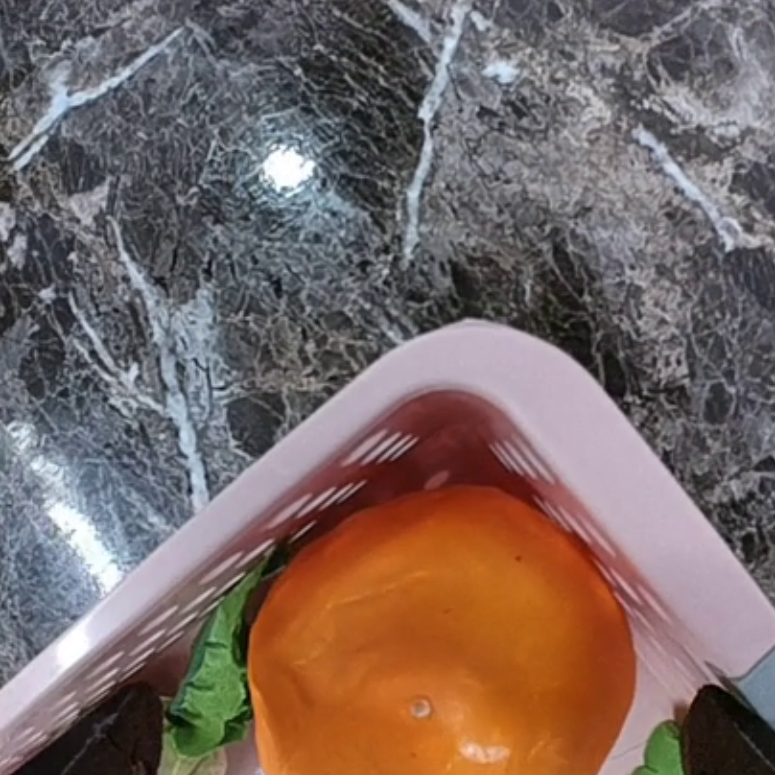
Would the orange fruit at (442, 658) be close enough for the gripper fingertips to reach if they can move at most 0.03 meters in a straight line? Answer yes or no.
yes
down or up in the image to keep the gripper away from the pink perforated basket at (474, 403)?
down
